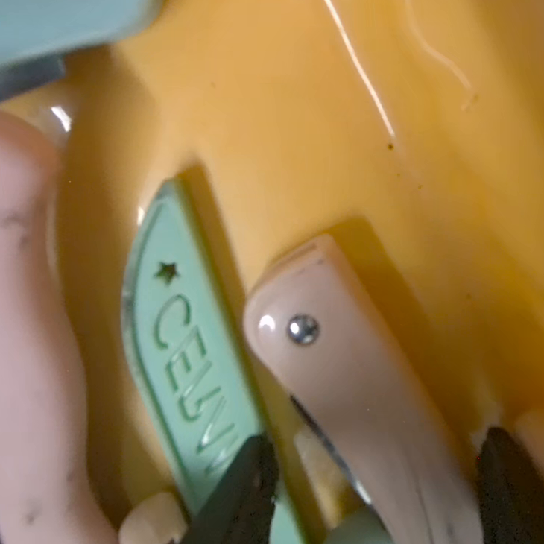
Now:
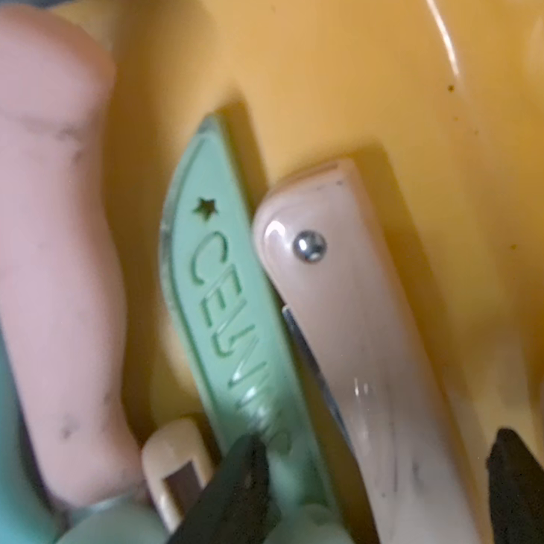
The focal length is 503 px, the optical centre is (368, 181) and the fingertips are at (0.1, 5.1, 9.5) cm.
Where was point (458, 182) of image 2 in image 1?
[407, 233]
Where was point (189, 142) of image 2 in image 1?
[147, 210]
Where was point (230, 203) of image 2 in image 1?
[191, 266]
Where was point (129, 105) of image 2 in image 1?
[81, 182]
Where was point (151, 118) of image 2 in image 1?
[104, 192]
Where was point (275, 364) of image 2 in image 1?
[243, 425]
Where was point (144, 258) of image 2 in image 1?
[106, 329]
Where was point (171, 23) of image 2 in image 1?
[116, 105]
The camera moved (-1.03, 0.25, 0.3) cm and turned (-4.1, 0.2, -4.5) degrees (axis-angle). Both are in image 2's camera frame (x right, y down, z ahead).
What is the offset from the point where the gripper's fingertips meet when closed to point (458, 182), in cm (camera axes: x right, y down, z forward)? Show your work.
In image 1: (407, 233)
Lens distortion: small
With the camera's turn undone = (407, 233) rotated by (4.1, -0.2, 4.5) degrees = (402, 200)
Disparity in x = 402 - 458 = -56 px
Pixels from centre = 402 - 368 = 34 px
Depth = (focal length · move right - pixels from centre · move ahead) / disparity = (503 · (-1.03) - 34 · 0.3) / (-56) = (-518.09 - 10.2) / (-56) = -528.29 / (-56) = 9.4 cm
Right of the camera = (x - centre x) · depth / focal length = (458 - 368) · 9.4 / 503 = 1.7 cm
Down from the camera = (y - centre y) · depth / focal length = (182 - 181) · 9.4 / 503 = 0.0 cm
Offset = (right, down, depth) - fingertips = (1.7, 0.0, 9.4) - (0.1, 5.1, 9.5) = (1.6, -5.1, -0.1) cm
Would closing now pinch that exact spot? no
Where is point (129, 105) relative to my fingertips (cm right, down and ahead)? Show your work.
In image 1: (81, 182)
Lens distortion: small
With the camera's turn undone = (81, 182) rotated by (4.1, -0.2, 4.5) degrees = (80, 123)
Disparity in x = 80 - 129 = -49 px
Pixels from centre = 80 - 368 = -288 px
Depth = (focal length · move right - pixels from centre · move ahead) / disparity = (503 · (-1.03) - (-288) · 0.3) / (-49) = (-518.09 - (-86.4)) / (-49) = -431.69 / (-49) = 8.8 cm
Right of the camera = (x - centre x) · depth / focal length = (129 - 368) · 8.8 / 503 = -4.2 cm
Down from the camera = (y - centre y) · depth / focal length = (105 - 181) · 8.8 / 503 = -1.3 cm
Offset = (right, down, depth) - fingertips = (-4.2, -1.3, 8.8) - (0.1, 5.1, 9.5) = (-4.3, -6.4, -0.7) cm
Would closing now pinch that exact spot? no
